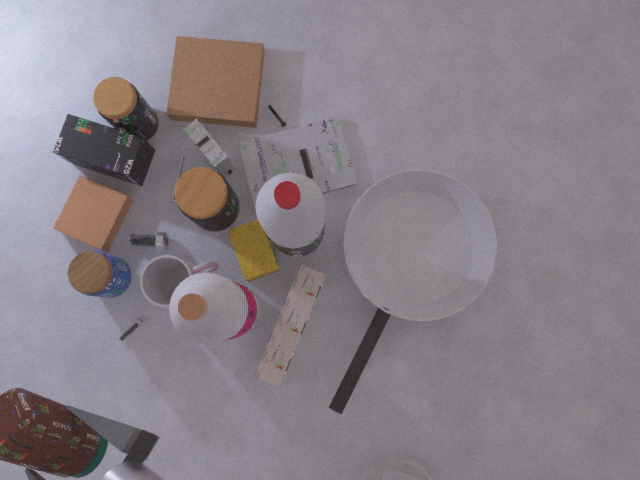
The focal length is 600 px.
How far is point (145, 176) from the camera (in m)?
1.001
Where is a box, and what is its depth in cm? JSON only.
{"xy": [209, 148], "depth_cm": 92.3}
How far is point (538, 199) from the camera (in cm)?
99.7
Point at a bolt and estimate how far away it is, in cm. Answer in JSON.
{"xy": [151, 240], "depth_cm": 96.7}
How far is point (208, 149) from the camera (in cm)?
92.3
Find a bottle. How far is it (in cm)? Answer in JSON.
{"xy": [212, 309], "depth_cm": 69.6}
